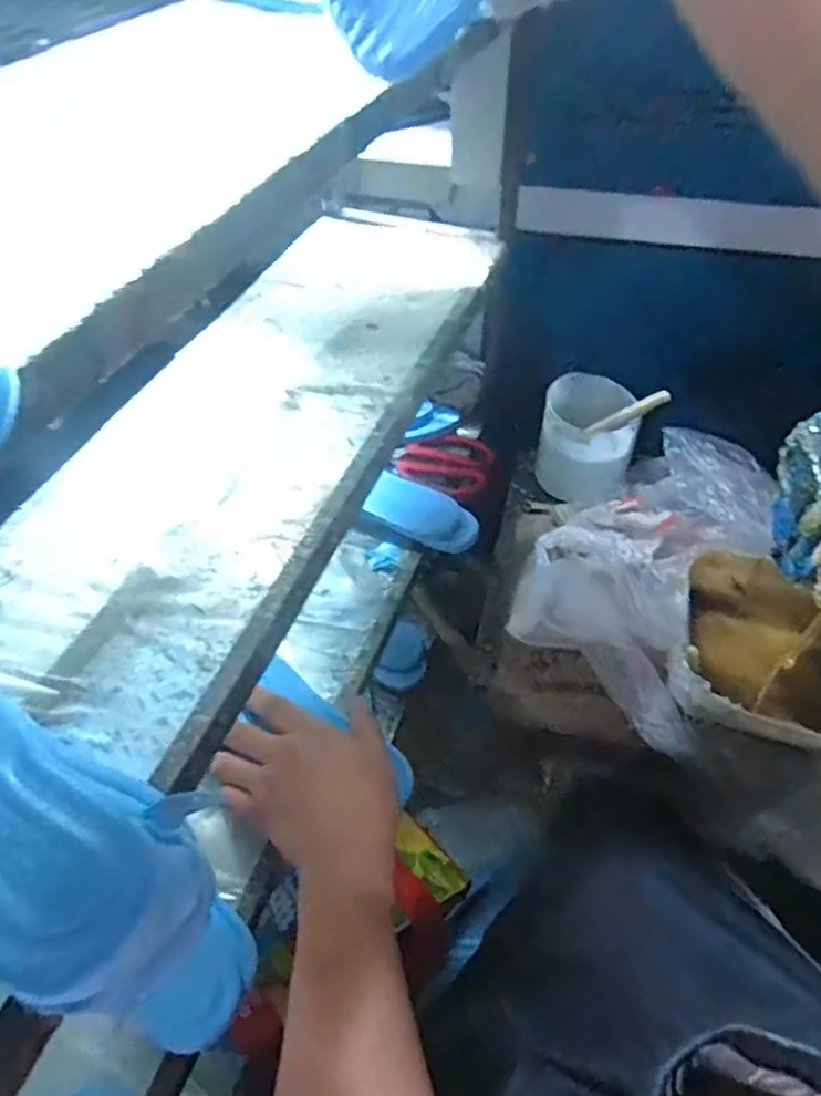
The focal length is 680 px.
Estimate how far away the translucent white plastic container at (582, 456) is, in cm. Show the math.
Endpoints: (583, 372), (583, 508)
True span ≈ 13.5 cm
Apparent span = 508 − 372 = 136 px
Depth = focal length × true span ÷ apparent span = 680 × 13.5 ÷ 136 = 67.5 cm
